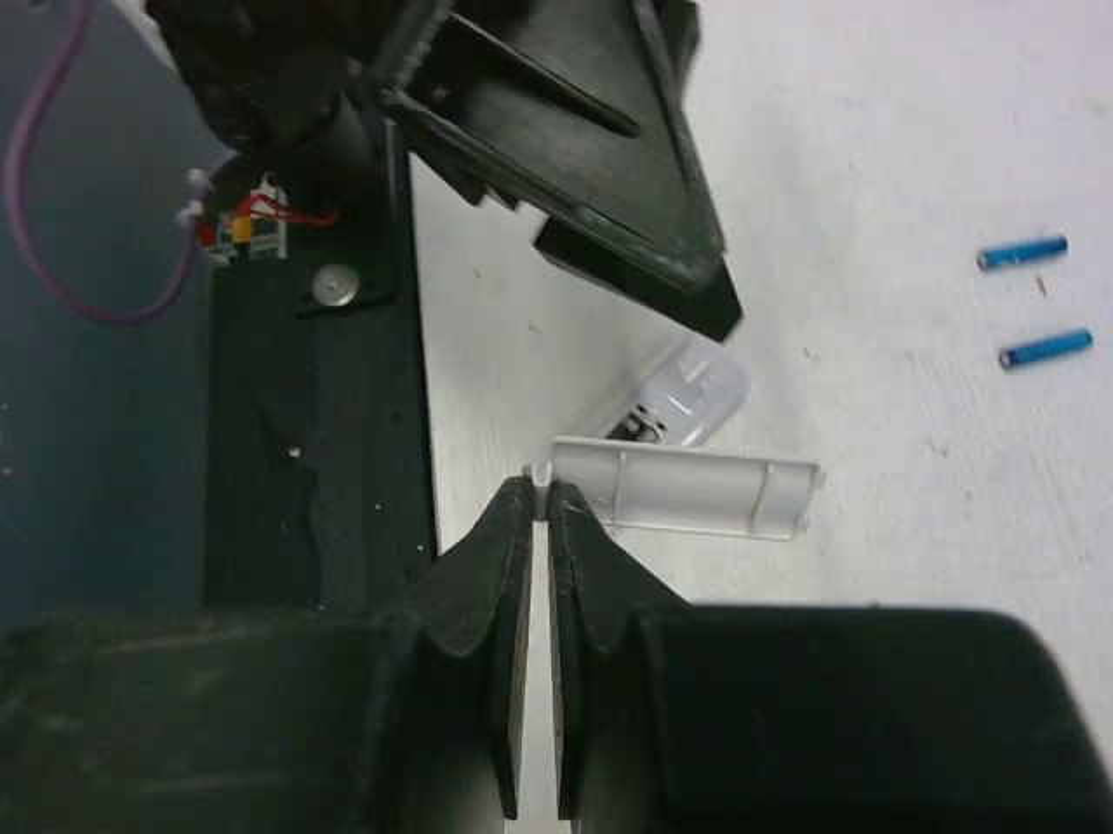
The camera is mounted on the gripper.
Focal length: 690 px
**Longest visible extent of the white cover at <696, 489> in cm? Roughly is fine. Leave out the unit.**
5

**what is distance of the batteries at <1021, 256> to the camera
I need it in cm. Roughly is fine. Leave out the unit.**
37

